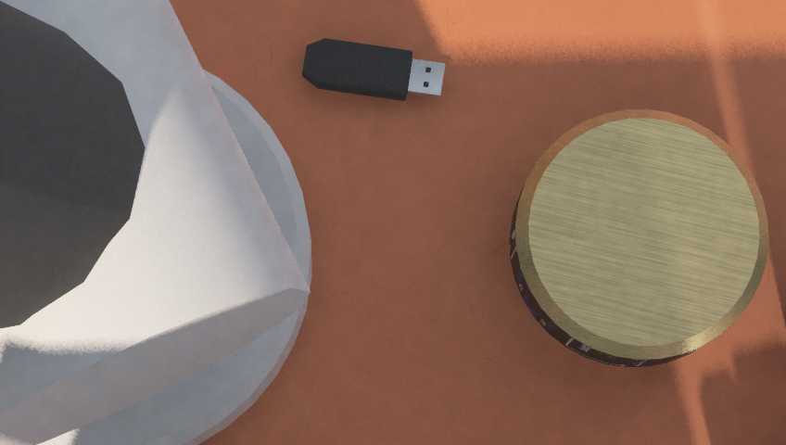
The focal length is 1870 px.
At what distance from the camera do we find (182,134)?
48.8 cm

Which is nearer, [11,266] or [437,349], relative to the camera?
[11,266]

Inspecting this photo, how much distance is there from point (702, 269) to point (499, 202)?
0.079m

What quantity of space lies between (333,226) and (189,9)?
3.70 inches

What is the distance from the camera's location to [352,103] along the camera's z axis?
665mm

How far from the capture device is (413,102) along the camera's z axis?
0.665 metres

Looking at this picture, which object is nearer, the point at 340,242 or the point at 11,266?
the point at 11,266

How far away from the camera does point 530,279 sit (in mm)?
622

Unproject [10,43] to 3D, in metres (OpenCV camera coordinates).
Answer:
(-0.083, -0.039, 0.405)

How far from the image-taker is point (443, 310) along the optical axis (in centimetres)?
65.3

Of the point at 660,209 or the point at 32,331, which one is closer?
the point at 32,331

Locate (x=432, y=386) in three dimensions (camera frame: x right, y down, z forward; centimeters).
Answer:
(1.4, 5.7, 64.8)

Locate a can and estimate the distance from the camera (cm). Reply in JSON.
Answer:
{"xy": [639, 238], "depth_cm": 62.2}

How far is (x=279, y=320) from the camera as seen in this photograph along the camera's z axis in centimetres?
54.0

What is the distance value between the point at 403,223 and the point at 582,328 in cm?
7.9

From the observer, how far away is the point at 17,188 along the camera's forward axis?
1.298 feet

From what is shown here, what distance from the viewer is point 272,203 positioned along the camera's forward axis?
2.043 feet

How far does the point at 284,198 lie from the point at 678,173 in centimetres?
13.2
